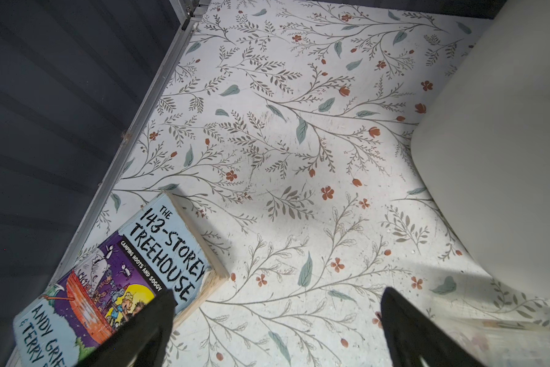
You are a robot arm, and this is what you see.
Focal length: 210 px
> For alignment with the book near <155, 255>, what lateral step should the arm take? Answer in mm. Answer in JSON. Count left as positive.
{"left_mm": 130}
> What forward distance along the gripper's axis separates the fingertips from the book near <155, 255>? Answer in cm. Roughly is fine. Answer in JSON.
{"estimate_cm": 11}
